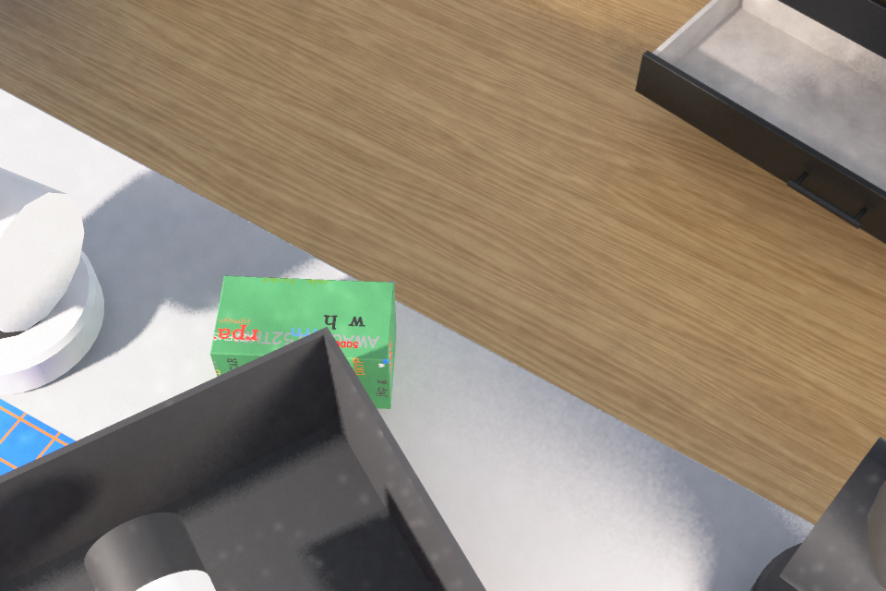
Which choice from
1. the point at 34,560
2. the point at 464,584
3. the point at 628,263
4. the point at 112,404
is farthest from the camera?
the point at 628,263

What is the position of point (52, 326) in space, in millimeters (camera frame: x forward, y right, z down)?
(834, -282, 22)

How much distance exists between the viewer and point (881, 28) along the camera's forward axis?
5.489ft

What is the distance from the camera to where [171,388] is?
2.779 feet

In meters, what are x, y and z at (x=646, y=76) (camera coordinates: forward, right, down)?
(1.747, 0.308, -0.332)

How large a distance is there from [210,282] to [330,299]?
138 mm

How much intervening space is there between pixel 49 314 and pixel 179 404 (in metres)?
0.190

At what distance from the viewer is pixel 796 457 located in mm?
1550

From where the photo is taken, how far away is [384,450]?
2.332ft

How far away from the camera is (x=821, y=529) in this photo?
59.8 cm

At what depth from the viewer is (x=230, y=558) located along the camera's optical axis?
2.530 feet

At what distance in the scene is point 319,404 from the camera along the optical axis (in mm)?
797

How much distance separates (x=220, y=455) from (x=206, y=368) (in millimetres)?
97

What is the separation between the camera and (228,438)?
76.8 cm

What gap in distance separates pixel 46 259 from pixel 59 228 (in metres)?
0.023

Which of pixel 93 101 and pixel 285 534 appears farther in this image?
pixel 93 101

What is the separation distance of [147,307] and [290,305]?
0.476ft

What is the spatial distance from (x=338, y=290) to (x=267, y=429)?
0.109 meters

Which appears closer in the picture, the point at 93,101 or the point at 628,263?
the point at 628,263

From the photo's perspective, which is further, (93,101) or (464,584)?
(93,101)

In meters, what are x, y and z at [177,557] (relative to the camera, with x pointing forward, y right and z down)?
(0.649, -0.149, 0.147)

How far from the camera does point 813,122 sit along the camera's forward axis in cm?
175.1

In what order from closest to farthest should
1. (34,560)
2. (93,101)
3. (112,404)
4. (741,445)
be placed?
(34,560)
(112,404)
(741,445)
(93,101)
